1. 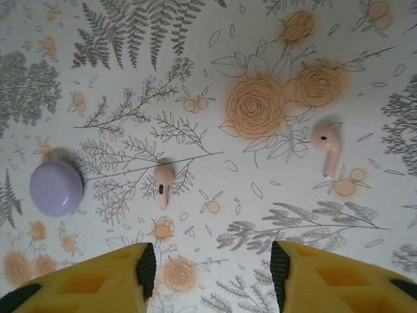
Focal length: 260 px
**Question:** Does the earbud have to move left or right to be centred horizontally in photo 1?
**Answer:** left

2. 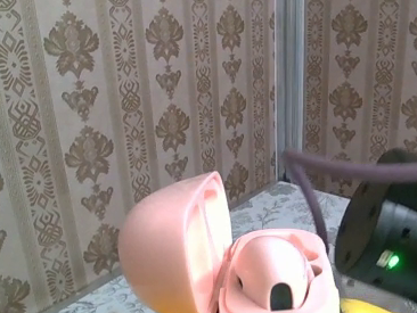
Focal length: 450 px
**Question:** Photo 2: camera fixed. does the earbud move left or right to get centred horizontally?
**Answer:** left

